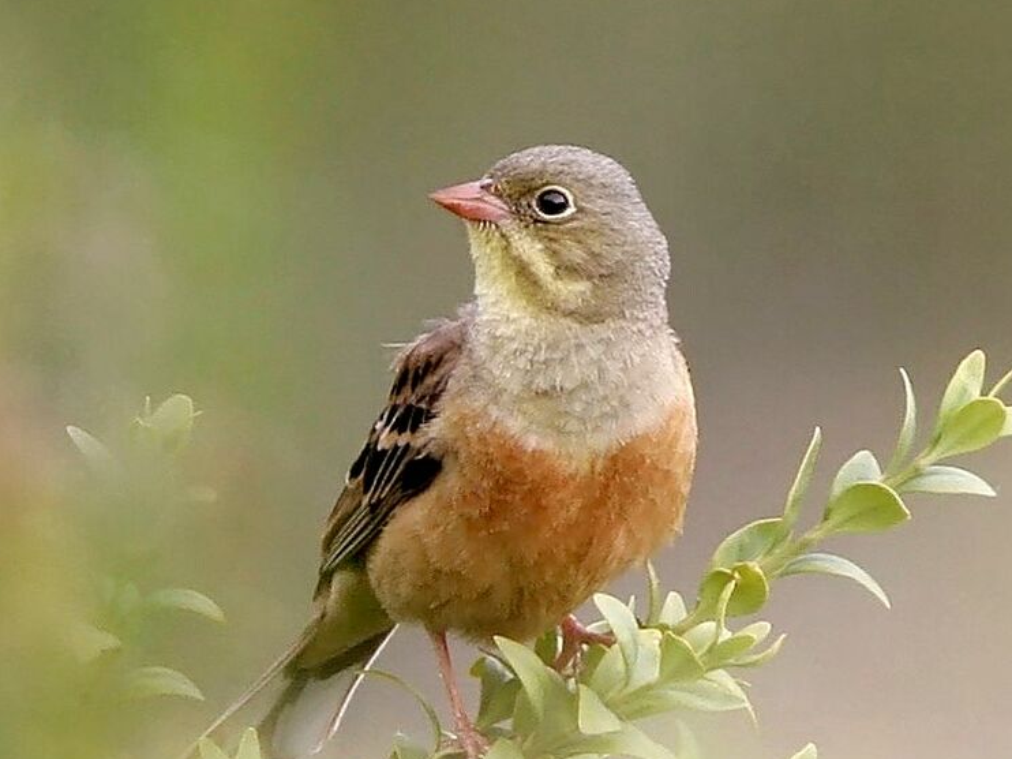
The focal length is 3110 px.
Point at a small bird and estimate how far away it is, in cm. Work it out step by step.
Pixel: (513, 434)
Opposite edges: (266, 732), (630, 179)
Size in the image = sqrt((630 - 266)^2 + (732 - 179)^2) = 662 px
Real size: about 12.3 cm
Depth = focal length * real size / size in the image = 3110 * 12.3 / 662 = 57.8 cm
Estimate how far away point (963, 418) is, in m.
0.415
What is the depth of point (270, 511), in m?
0.308
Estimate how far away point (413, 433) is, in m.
0.587
